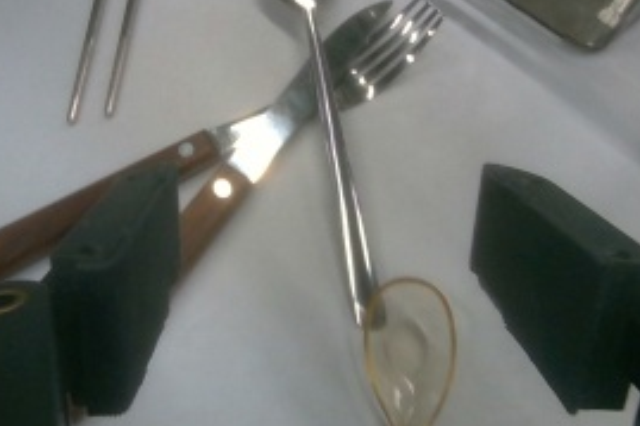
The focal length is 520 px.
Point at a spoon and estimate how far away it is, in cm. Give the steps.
Location: (408, 322)
Opposite edges: (367, 362), (455, 362)
Apparent span = 455 − 367 = 88 px
Real span ≈ 2.7 cm
Distance from the camera = focal length × real span ÷ apparent span = 520 × 2.7 ÷ 88 = 16.0 cm
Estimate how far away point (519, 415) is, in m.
0.152
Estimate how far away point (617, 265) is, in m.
0.066
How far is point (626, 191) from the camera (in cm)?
18.5
